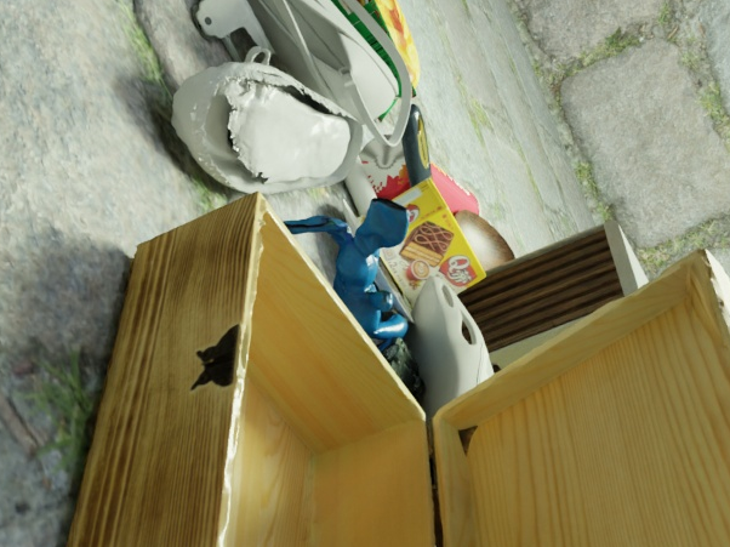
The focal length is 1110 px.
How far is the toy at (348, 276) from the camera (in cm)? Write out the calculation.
Edge pixels: (291, 220), (386, 349)
Physical span ≈ 13.5 cm
Span in the image = √((386 - 291)² + (349 - 220)²) = 160 px
Distance from the camera = focal length · physical span / span in the image = 1110 · 13.5 / 160 = 93.7 cm
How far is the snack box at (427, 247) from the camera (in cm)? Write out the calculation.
Edge pixels: (405, 189), (462, 292)
Physical span ≈ 11.8 cm
Span in the image = √((462 - 405)² + (292 - 189)²) = 118 px
Distance from the camera = focal length · physical span / span in the image = 1110 · 11.8 / 118 = 111.0 cm
